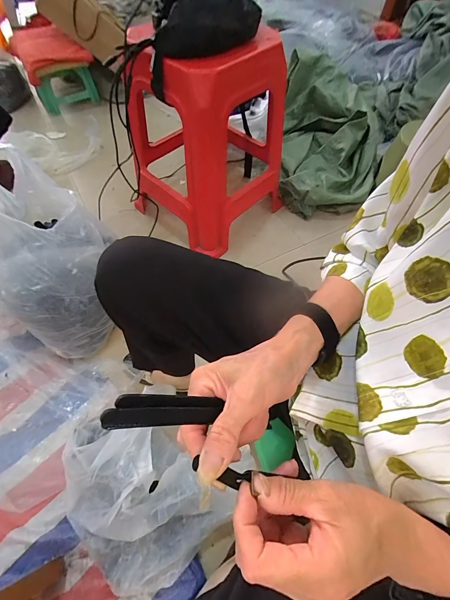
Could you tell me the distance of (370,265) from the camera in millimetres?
313

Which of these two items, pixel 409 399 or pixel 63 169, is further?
pixel 63 169

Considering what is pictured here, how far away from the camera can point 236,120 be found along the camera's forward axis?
1061mm

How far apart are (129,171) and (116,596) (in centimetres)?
97.3

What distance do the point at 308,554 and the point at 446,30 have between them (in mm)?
1797

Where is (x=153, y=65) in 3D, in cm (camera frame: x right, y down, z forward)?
(-15.0, -49.3, 62.0)

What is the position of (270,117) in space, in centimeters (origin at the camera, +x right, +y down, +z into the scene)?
(13.3, -53.3, 86.1)

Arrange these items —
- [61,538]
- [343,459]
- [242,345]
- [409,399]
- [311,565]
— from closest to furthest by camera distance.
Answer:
1. [311,565]
2. [409,399]
3. [343,459]
4. [242,345]
5. [61,538]

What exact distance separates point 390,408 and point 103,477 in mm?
494

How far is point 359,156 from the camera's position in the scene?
111.2 centimetres

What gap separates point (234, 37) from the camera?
0.783 m

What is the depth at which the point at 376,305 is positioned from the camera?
0.250m

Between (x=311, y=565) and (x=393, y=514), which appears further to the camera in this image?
(x=393, y=514)

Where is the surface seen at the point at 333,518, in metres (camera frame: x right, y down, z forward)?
(0.068, 0.138, 0.186)

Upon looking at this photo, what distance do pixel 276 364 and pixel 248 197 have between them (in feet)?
2.458

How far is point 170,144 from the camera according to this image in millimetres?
1021

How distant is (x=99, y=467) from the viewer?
512 millimetres

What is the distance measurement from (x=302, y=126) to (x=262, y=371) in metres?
1.261

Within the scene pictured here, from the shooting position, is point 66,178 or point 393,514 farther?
point 66,178

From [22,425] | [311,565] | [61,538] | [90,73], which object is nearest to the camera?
[311,565]

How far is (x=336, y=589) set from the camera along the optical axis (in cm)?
16.4

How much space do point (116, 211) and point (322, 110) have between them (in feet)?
2.824

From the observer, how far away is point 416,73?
118.6 centimetres
